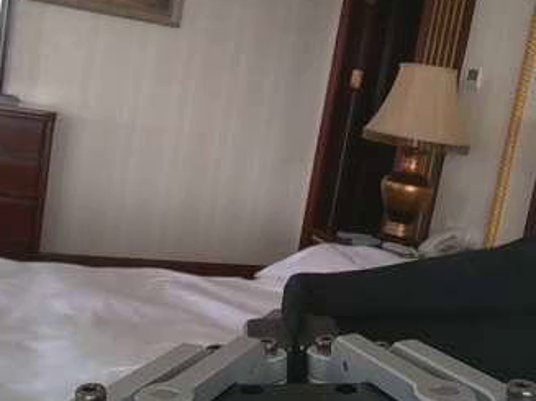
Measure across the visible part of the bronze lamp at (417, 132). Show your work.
Actual size ≈ 58.9 cm
Edges: (382, 201), (450, 69)
Size in the image = √((450 - 382)² + (201 - 69)²) = 148 px
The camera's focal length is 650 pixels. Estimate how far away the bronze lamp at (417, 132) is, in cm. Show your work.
Distance from the camera = focal length · actual size / size in the image = 650 · 58.9 / 148 = 258.7 cm
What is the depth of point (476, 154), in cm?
260.7
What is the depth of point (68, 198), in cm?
341.4
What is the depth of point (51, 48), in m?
3.25
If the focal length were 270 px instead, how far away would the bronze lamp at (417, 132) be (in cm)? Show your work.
Distance from the camera = focal length · actual size / size in the image = 270 · 58.9 / 148 = 107.5 cm
